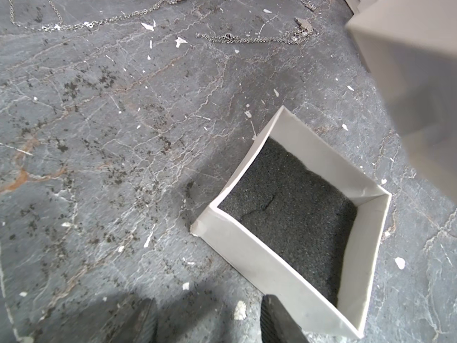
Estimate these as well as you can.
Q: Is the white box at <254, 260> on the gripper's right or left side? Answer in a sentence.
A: Compared with the jaws, the white box at <254, 260> is off to the right.
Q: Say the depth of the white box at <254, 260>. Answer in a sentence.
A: From where the picture was taken, the white box at <254, 260> is about 10.1cm away.
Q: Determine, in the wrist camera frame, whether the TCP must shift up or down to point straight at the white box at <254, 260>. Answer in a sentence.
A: Aiming the end effector at the white box at <254, 260> requires, in the camera image, a move up.
